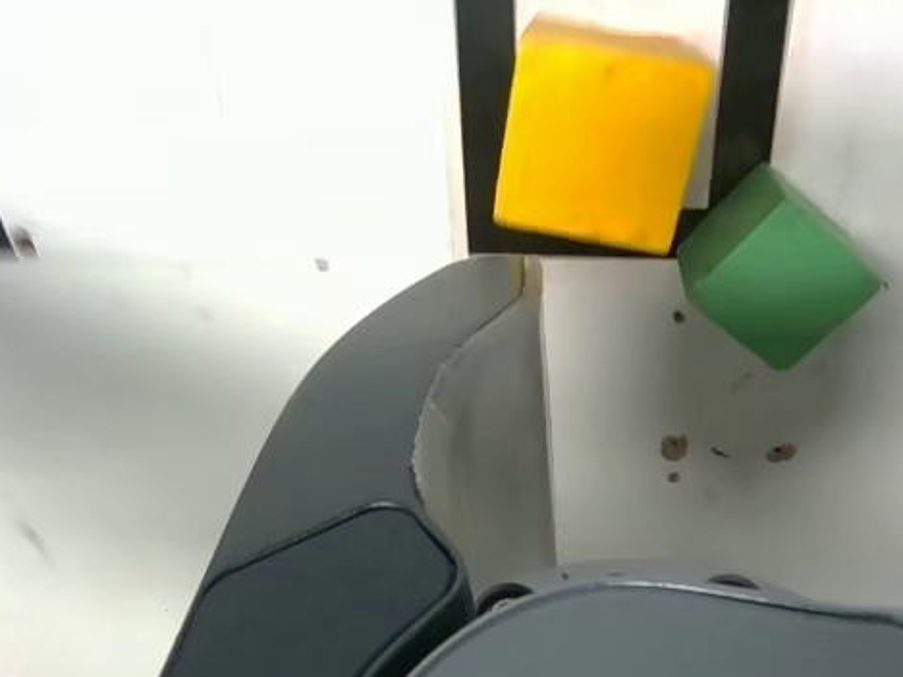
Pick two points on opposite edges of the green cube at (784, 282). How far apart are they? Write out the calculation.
Actual size ≈ 5.4 cm
Opposite edges: (711, 210), (833, 331)
Size in the image = √((833 − 711)² + (331 − 210)²) = 172 px
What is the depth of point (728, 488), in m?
0.30
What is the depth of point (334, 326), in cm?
27.7
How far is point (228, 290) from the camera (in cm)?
27.4
